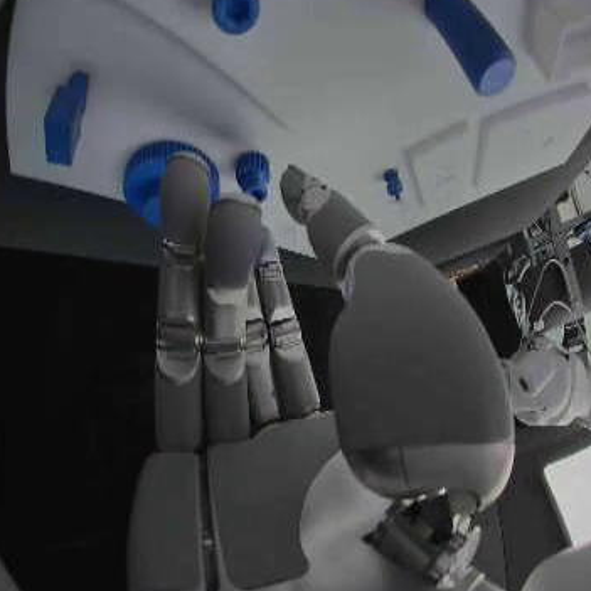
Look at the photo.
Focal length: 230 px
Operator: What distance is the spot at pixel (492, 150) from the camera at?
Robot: 5 inches
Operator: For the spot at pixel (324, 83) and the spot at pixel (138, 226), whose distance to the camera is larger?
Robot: the spot at pixel (138, 226)
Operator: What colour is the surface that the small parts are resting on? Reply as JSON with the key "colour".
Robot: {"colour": "white"}
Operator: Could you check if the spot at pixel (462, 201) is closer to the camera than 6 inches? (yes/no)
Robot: no
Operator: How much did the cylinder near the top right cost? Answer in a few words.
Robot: Can't tell from the photo.
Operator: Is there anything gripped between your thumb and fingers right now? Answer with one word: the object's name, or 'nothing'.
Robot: Nothing
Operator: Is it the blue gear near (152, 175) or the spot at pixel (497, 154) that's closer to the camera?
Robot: the blue gear near (152, 175)
